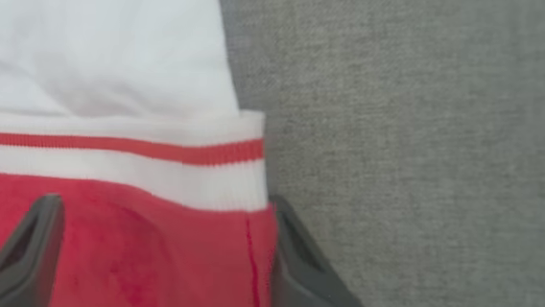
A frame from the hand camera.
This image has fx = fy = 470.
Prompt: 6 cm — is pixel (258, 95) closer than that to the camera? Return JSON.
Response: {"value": false}

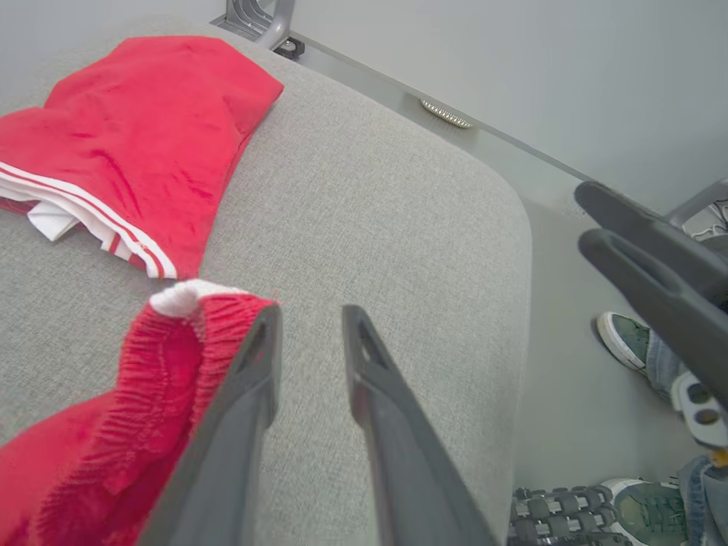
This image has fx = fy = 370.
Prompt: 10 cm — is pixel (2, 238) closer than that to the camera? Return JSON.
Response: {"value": false}

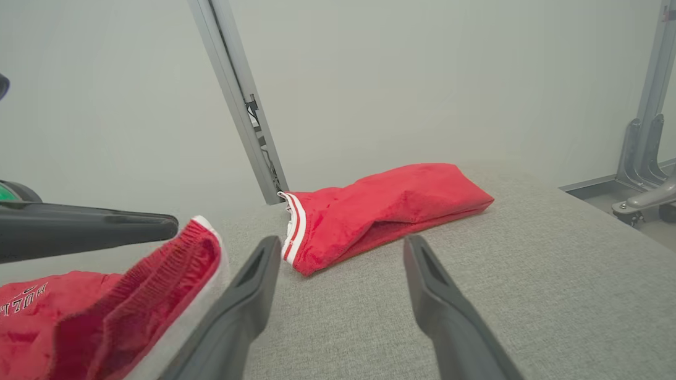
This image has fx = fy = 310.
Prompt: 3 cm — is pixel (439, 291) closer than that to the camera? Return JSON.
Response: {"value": false}

